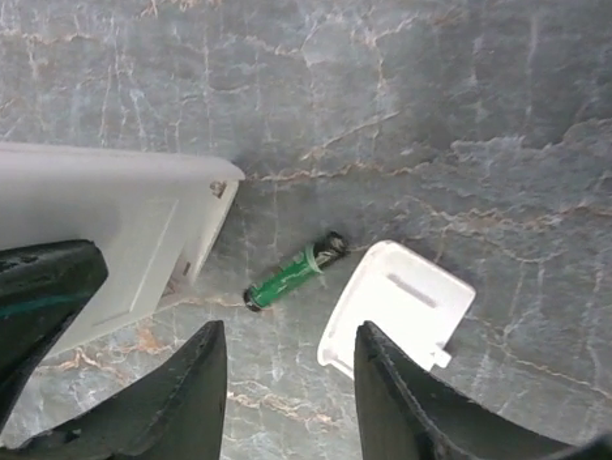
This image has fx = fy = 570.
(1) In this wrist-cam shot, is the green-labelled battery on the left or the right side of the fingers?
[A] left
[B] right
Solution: B
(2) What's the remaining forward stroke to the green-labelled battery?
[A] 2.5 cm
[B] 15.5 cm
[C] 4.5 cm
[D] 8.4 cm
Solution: C
